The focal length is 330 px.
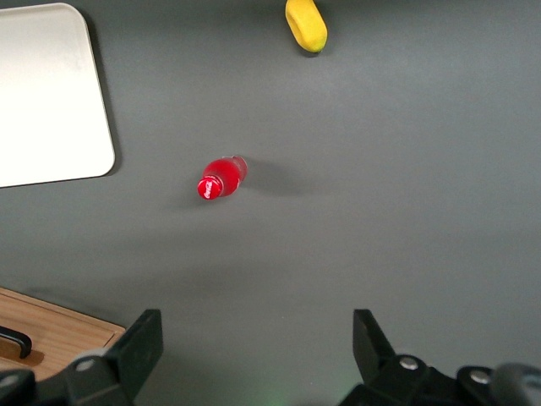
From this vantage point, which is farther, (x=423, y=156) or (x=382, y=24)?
(x=423, y=156)

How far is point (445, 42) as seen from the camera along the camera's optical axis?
520 millimetres

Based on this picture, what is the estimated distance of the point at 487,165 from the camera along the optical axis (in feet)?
1.840

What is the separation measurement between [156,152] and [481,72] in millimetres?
556

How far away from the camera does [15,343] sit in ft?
1.668

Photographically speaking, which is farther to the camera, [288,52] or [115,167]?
[115,167]

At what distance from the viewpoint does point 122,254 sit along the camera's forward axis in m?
0.594

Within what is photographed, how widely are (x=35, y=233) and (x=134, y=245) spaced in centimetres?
18.3

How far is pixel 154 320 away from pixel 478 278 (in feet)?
2.118

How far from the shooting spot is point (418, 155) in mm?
557

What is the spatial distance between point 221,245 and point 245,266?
5.9 cm

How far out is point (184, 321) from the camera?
620 millimetres

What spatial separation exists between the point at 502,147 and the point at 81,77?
71.8cm

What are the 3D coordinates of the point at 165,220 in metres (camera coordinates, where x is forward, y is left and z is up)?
(0.580, 0.194, -0.030)

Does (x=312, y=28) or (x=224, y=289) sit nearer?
(x=312, y=28)

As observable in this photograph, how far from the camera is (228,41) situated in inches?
20.42

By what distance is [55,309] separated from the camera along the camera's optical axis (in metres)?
0.607

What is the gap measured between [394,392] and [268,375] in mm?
636

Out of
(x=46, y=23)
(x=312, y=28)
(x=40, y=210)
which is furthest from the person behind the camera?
(x=40, y=210)

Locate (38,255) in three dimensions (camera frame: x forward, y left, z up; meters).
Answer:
(0.595, 0.435, -0.095)

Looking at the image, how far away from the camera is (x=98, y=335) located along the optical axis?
588mm

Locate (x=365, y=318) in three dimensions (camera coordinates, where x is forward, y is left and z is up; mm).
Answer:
(127, -36, -45)

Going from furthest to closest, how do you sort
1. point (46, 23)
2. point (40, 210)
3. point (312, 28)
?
point (40, 210) > point (46, 23) > point (312, 28)
